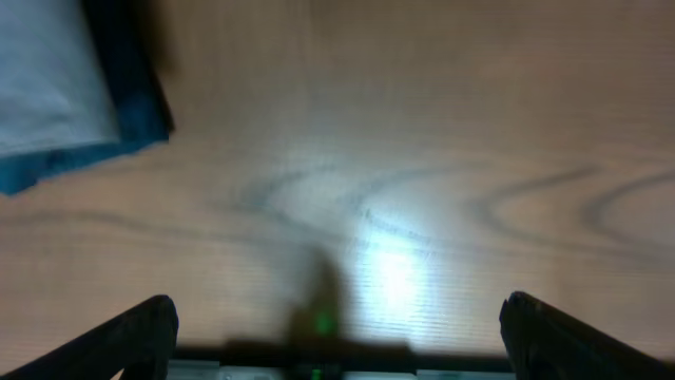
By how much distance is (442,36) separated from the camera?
0.26m

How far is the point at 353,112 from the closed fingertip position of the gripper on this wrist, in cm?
21.2

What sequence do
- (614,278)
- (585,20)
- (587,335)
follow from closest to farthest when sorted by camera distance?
(587,335) < (585,20) < (614,278)

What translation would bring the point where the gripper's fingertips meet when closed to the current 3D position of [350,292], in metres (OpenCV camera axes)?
(0.012, 0.067, 0.243)

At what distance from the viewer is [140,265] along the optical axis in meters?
0.34

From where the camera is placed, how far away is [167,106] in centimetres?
28.9

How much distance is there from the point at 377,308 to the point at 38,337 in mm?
379

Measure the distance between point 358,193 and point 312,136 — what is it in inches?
2.51

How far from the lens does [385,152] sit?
292 mm

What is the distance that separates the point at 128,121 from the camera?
0.851 feet

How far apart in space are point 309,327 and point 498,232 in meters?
0.21

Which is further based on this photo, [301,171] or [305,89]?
[301,171]

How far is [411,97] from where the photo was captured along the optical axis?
27.6 cm

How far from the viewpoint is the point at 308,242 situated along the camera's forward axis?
1.060 ft

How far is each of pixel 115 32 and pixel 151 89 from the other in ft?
0.14

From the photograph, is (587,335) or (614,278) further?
(614,278)

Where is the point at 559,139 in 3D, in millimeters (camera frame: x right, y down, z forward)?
(181, -42, 280)

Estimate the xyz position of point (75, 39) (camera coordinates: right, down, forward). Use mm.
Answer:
(-144, -82, 185)

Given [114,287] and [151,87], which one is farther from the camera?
[114,287]

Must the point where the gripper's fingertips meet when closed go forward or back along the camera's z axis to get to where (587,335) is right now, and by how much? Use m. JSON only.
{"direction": "back", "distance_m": 0.026}

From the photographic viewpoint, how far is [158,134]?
0.28m

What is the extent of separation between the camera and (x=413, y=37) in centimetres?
26.3

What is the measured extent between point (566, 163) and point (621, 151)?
0.04 m

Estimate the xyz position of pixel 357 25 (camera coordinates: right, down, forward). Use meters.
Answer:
(0.013, -0.126, 0.262)

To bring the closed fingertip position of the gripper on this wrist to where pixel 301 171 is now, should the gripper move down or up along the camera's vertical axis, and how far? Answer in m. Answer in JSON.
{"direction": "up", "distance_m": 0.050}

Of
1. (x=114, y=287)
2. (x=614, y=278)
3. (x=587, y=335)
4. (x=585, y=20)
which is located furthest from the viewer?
(x=114, y=287)

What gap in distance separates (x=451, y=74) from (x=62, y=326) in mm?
473
